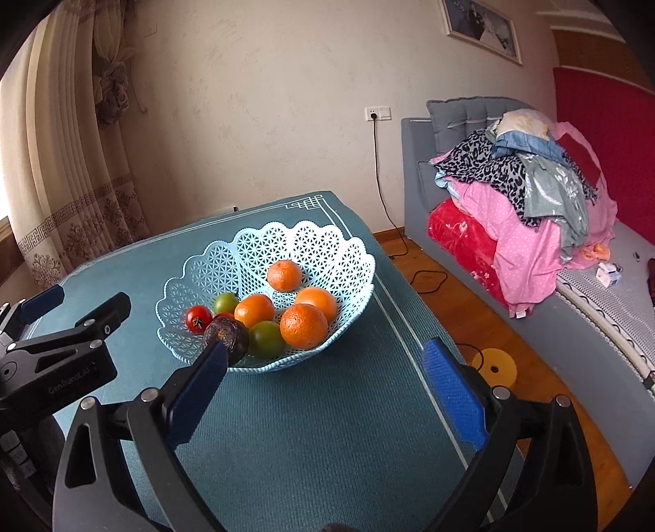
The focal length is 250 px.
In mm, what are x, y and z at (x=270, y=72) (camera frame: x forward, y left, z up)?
(1072, 305, 1116)

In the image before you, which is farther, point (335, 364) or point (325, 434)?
point (335, 364)

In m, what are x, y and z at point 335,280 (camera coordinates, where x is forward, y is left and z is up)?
(0.275, -0.011, -0.011)

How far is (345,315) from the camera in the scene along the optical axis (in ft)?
0.733

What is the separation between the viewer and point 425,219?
152.3cm

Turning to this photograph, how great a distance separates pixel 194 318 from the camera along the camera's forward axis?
213 millimetres

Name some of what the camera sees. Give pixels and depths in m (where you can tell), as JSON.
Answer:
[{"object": "light blue lattice basket", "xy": [327, 242], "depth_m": 0.297}, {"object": "dark fruit", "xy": [226, 334], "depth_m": 0.182}, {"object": "cable", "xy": [389, 221]}, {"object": "yellow disc", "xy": [493, 364], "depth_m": 0.751}, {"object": "teal table", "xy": [327, 429], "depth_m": 0.160}, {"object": "grey sofa", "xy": [421, 163], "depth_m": 1.405}]

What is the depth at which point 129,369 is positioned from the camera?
212mm

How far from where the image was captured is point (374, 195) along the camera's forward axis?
164.5cm

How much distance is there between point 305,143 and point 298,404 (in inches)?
57.49

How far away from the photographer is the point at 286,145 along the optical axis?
1.335 metres

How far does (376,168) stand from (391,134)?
26.4 cm

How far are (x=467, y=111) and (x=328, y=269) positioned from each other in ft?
5.543

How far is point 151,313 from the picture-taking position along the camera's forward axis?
29.0 cm

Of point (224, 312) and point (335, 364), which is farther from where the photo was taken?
point (224, 312)

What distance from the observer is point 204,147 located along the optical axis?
1196 millimetres

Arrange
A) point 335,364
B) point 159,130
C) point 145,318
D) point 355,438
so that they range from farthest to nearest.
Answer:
point 159,130 > point 145,318 > point 335,364 > point 355,438

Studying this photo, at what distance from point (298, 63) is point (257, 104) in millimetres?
349
